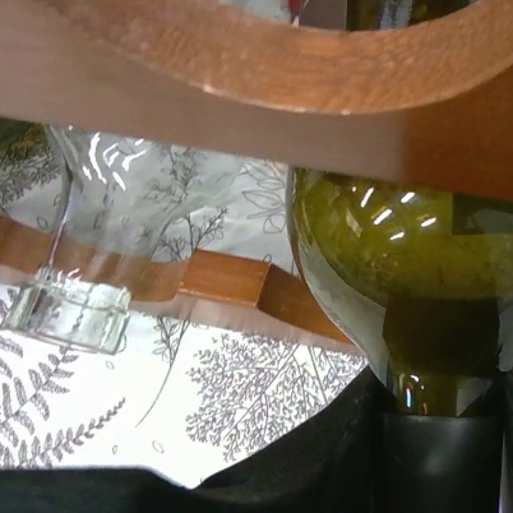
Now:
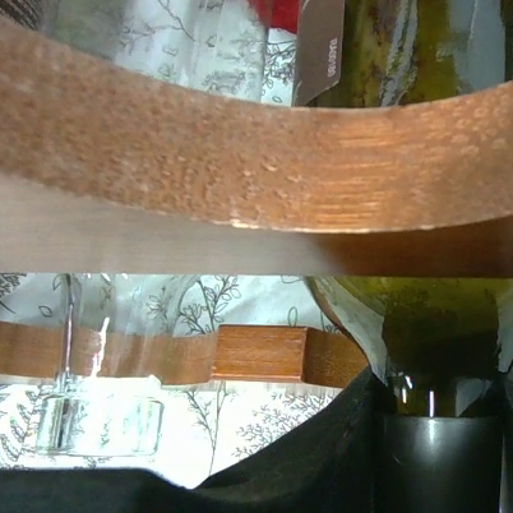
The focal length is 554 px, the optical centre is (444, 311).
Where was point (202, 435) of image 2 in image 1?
[162, 352]
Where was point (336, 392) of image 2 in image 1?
[291, 334]
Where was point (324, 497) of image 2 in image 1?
on the gripper
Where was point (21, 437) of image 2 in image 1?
out of view
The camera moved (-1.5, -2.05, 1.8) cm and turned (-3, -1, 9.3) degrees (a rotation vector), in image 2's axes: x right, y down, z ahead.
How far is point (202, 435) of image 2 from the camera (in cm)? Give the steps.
Same point in image 1: (162, 352)
Lens distortion: small
With the camera's turn undone = (162, 352) rotated by (3, 1, -9.3) degrees = (183, 366)
Parallax in y = 366 - 435 = -69 px
Pixels from centre = 366 - 311 = 55 px
Depth = (focal length * move down - pixels from centre * move ahead) / parallax = (554 * (-2.05) - 55 * 1.8) / (-69) = (-1135.7 - 99) / (-69) = -1234.7 / (-69) = 17.9 cm
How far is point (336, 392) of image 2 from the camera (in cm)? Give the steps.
Same point in image 1: (291, 334)
Lens distortion: small
With the camera's turn undone = (291, 334) rotated by (3, 1, -9.3) degrees = (305, 329)
Parallax in y = 329 - 392 = -63 px
Pixels from centre = 329 - 311 = 18 px
Depth = (focal length * move down - pixels from centre * move ahead) / parallax = (554 * (-2.05) - 18 * 1.8) / (-63) = (-1135.7 - 32.4) / (-63) = -1168.1 / (-63) = 18.5 cm
